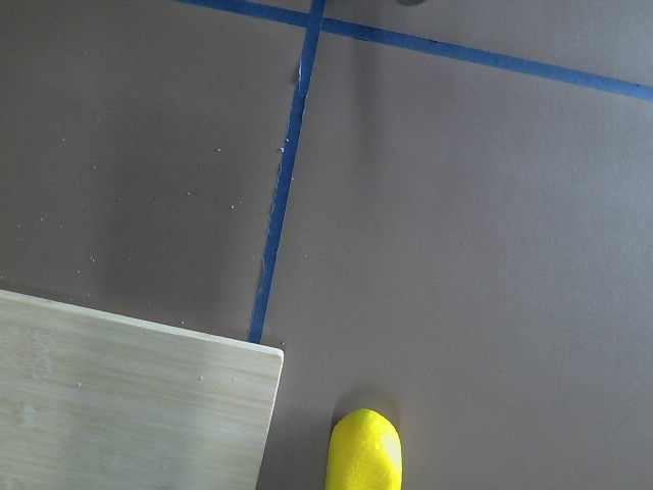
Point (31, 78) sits 34.5 cm from the camera.
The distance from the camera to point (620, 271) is 36.5 cm.
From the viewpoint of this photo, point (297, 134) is 35.2 cm away.
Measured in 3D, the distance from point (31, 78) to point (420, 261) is 31.9 cm.
